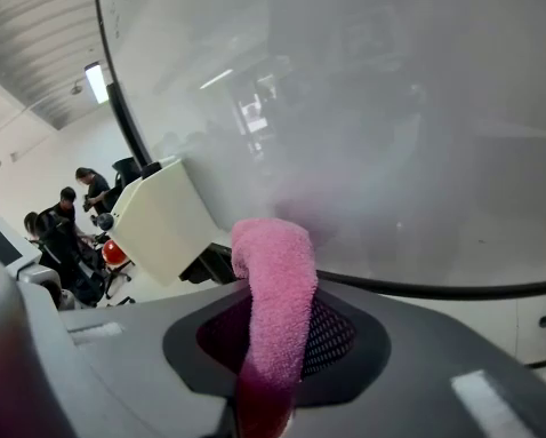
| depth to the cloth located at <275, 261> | 90 millimetres. |
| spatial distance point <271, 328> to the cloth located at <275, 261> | 34 millimetres. |
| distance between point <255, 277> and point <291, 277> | 19 millimetres. |
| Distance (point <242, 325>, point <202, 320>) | 27 millimetres. |
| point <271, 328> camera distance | 80 millimetres. |
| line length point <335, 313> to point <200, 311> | 59 millimetres. |
